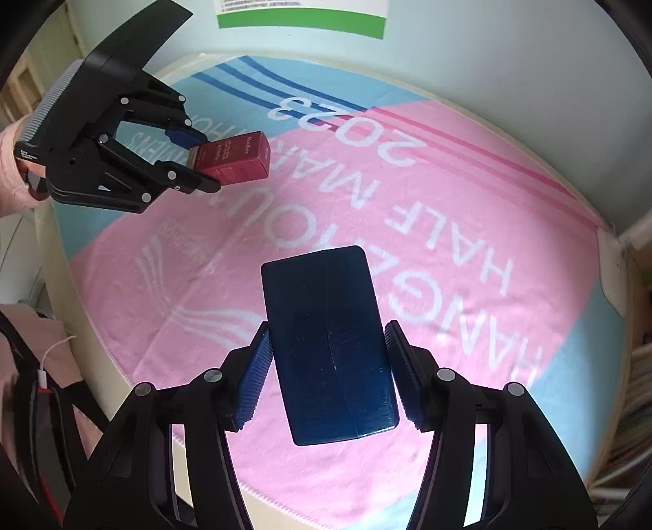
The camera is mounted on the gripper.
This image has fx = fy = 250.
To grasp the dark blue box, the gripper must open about 1.9 in.
